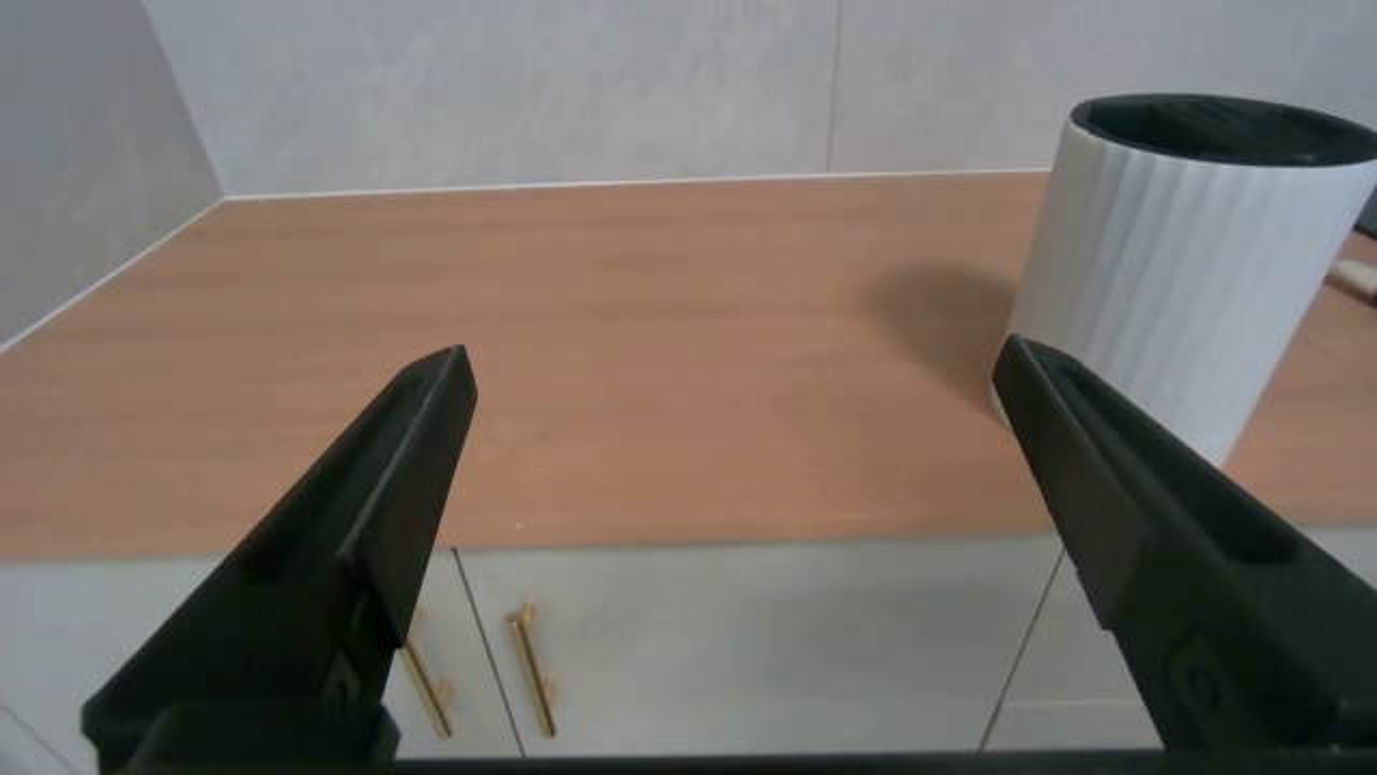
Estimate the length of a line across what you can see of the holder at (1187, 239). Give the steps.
Physical span ~ 15.2 cm
Edges: (1053, 166), (1307, 304)
Apparent span = sqrt((1307 - 1053)**2 + (304 - 166)**2) = 289 px
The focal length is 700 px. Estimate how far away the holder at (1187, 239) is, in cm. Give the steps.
Distance from the camera = focal length * physical span / apparent span = 700 * 15.2 / 289 = 36.8 cm
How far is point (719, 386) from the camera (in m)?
0.544
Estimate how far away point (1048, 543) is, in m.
0.454
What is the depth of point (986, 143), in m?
0.903
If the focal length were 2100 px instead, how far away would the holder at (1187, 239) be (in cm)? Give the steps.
Distance from the camera = focal length * physical span / apparent span = 2100 * 15.2 / 289 = 110.4 cm
